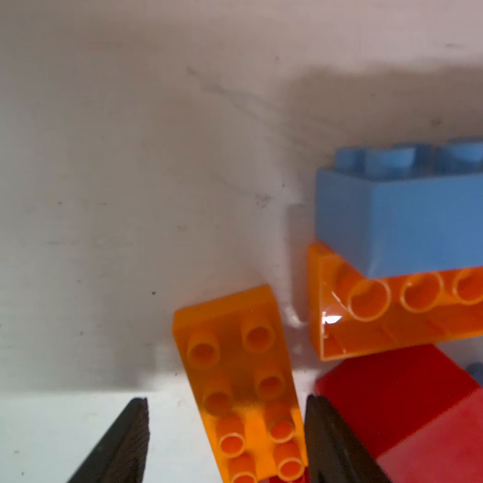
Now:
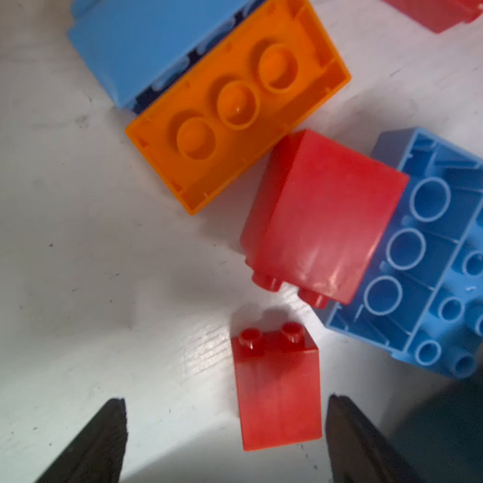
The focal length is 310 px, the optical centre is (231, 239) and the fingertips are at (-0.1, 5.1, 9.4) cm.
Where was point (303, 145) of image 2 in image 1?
[472, 396]
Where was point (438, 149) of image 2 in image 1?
out of view
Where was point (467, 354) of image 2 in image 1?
out of view
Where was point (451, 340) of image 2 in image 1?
out of view
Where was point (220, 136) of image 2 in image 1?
[388, 305]
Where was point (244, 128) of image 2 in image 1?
[413, 311]
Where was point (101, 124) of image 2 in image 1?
[277, 212]
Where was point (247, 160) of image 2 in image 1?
[397, 342]
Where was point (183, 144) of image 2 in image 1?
[354, 295]
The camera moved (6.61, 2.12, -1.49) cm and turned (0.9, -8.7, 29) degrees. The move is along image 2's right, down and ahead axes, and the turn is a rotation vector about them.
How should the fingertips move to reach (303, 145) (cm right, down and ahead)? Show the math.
Match in image 1: (472, 396)
Lens distortion: small
With the camera's turn undone = (472, 396) rotated by (-0.9, 8.7, -29) degrees = (618, 255)
Shift in x = 618 − 303 = 315 px
Pixels from centre = 618 − 231 = 387 px
Depth = (focal length × move right − pixels from centre × move ahead) / shift = (310 × 6.61 − 387 × (-1.49)) / 315 = (2049.1 − (-576.63)) / 315 = 2625.73 / 315 = 8.3 cm
Right of the camera = (x − centre x) × depth / focal length = (303 − 231) × 8.3 / 310 = 1.9 cm
Down from the camera = (y − centre y) × depth / focal length = (145 − 239) × 8.3 / 310 = -2.5 cm
From the fingertips = (right, down, depth) − fingertips = (1.9, -2.5, 8.3) − (-0.1, 5.1, 9.4) = (2.0, -7.6, -1.1) cm
Would the fingertips close on that exact spot? no
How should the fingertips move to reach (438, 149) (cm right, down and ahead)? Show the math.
Match in image 1: out of view, so can't triangulate
Estimated depth ≈ 9.7 cm
Right of the camera ≈ 6.5 cm
Down from the camera ≈ -2.6 cm
From the fingertips = (right, down, depth) − fingertips = (6.5, -2.6, 9.7) − (-0.1, 5.1, 9.4) = (6.6, -7.7, 0.3) cm
Would the fingertips close on that exact spot? no
